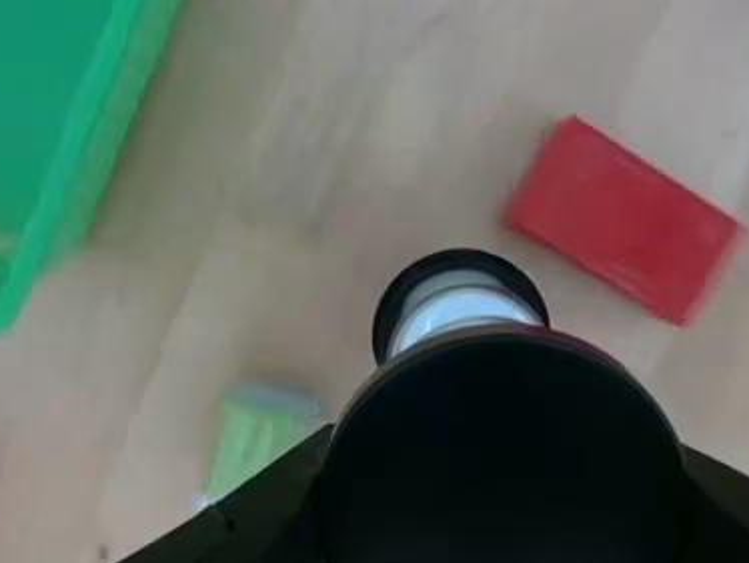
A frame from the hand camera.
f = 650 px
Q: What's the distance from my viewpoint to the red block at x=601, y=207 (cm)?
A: Looks like 17.7 centimeters.
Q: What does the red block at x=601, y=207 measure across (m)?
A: Probably around 0.032 meters.
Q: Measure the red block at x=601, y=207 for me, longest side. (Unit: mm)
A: 61 millimeters, roughly.
